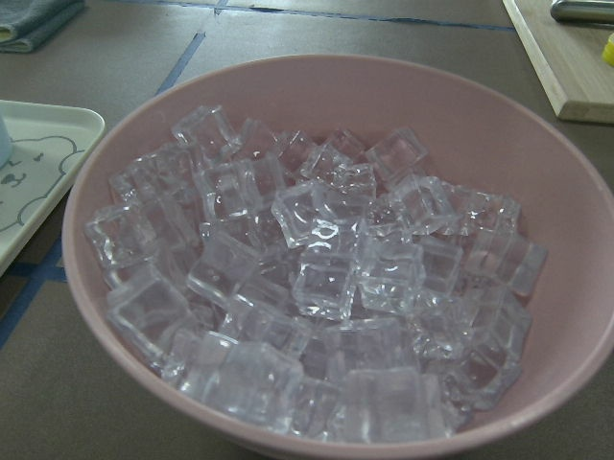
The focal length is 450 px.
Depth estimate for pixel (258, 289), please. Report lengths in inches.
7.5 in

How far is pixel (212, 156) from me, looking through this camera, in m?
0.223 m

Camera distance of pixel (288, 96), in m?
0.243 m

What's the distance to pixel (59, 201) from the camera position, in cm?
29.1 cm

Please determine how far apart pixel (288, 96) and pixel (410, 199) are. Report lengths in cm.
8.7 cm

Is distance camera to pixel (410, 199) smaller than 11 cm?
No

